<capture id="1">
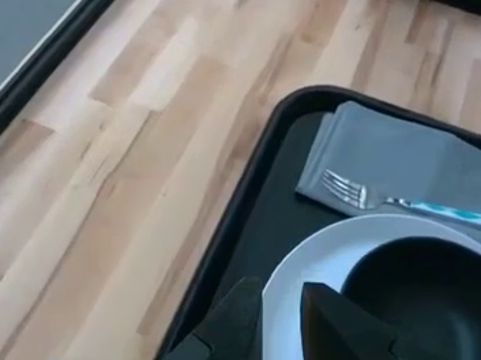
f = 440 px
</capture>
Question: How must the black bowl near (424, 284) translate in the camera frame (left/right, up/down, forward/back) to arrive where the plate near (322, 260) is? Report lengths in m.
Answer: 0.081 left; 0.016 up; 0.037 forward

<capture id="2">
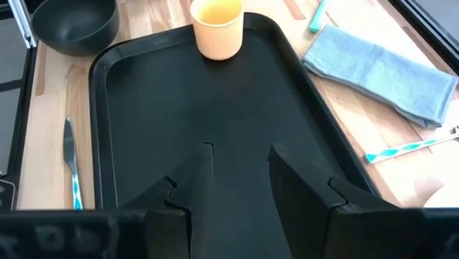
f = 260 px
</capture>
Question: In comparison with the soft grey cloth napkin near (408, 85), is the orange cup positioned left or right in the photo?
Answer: left

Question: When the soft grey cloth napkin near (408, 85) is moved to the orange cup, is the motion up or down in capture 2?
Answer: up

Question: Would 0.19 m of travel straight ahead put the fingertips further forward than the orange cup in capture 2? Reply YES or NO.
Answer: NO

